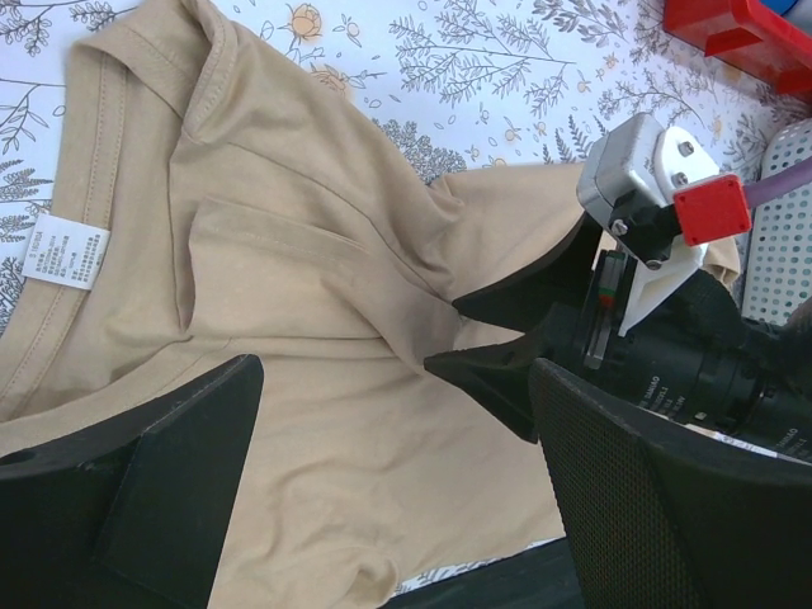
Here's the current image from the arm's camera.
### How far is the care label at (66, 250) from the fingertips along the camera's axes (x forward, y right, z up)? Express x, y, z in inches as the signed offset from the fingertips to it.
3.4, -6.1, 1.8

